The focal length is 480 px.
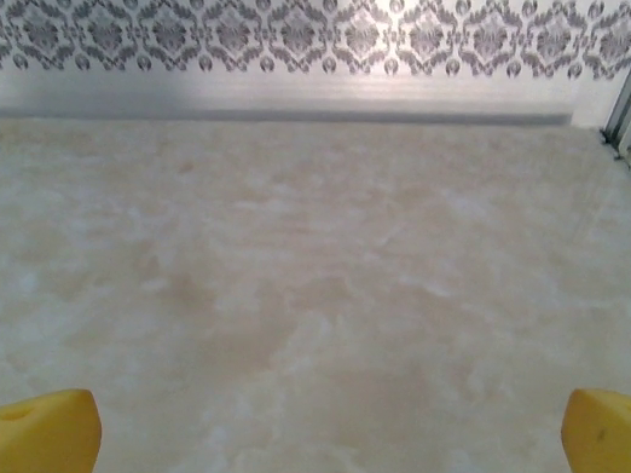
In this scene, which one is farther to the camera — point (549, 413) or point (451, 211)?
point (451, 211)

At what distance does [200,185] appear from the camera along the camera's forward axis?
38.0 cm

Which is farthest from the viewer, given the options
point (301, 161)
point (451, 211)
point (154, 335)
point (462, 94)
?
point (462, 94)

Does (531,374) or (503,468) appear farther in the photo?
(531,374)

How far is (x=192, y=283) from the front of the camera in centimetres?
30.1

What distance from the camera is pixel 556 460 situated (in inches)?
8.51

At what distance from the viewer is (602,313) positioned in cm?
28.2

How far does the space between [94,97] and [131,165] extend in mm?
131

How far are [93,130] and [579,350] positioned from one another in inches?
17.01

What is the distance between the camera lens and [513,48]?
1.446ft

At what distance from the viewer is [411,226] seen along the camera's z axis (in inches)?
13.48

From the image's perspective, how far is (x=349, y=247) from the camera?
0.326 meters

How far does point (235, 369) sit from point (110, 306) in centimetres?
9.1

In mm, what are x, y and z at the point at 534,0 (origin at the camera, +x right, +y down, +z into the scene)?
(195, -210, 413)

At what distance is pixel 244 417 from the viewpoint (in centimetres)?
23.3

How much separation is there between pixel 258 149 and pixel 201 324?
19.4 cm

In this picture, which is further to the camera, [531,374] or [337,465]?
[531,374]

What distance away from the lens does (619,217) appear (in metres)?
0.351

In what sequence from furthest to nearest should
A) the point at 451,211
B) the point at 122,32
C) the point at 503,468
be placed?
the point at 122,32 > the point at 451,211 > the point at 503,468

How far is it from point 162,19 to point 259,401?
1.165 ft

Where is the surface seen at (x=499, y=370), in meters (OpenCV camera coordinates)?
(0.099, 0.072, 0.252)

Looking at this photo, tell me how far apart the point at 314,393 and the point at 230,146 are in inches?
9.98

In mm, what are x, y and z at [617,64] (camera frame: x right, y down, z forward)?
(293, -167, 448)
